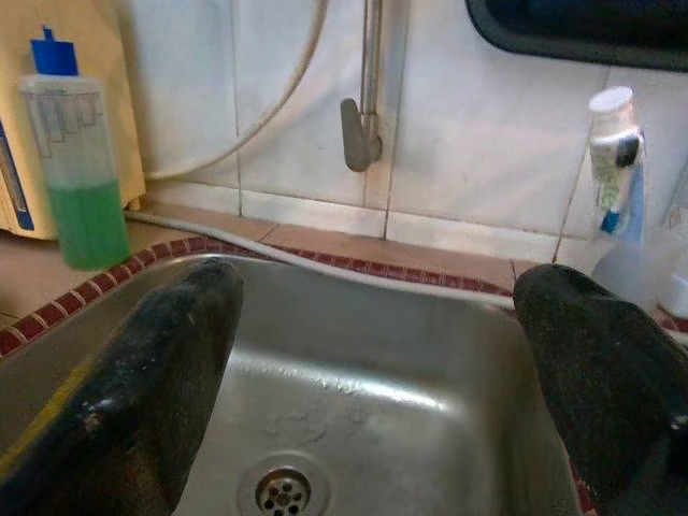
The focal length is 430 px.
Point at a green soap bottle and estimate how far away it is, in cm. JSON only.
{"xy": [66, 104], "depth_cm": 35.3}
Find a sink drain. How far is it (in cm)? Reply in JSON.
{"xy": [281, 486], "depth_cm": 40.5}
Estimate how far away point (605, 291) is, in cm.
7.9
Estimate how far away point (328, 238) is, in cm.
51.3
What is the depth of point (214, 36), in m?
0.48
